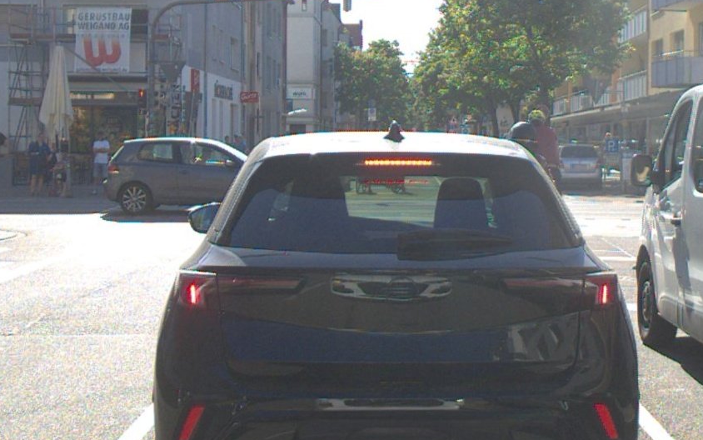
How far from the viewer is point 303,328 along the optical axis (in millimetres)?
4604

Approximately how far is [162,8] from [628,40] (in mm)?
27386

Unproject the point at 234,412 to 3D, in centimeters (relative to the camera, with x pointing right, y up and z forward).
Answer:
(-39, -62, 462)

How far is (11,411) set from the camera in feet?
25.8

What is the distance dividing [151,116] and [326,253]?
133ft

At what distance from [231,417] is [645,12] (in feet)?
187

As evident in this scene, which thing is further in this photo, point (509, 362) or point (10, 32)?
point (10, 32)

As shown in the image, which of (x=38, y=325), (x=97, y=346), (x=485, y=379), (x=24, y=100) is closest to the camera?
(x=485, y=379)

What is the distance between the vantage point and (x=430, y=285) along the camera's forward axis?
14.8ft

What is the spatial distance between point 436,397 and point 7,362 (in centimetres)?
574

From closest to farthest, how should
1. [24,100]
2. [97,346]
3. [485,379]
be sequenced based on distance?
1. [485,379]
2. [97,346]
3. [24,100]

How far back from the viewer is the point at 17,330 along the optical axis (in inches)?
440

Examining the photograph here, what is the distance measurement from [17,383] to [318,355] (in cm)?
471

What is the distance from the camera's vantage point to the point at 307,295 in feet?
15.5

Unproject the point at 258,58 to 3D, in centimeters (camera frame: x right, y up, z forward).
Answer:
(-501, 828, 7266)

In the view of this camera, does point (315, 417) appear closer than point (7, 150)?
Yes

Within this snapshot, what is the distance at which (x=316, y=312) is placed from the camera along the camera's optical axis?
4.57 m

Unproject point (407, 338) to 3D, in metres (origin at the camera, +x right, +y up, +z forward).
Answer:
(0.19, -0.38, 4.60)

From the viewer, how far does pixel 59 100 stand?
42.6 metres

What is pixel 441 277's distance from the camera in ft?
14.8

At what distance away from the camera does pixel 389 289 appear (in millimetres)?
4523

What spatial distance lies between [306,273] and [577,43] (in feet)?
163

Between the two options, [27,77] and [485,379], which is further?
[27,77]
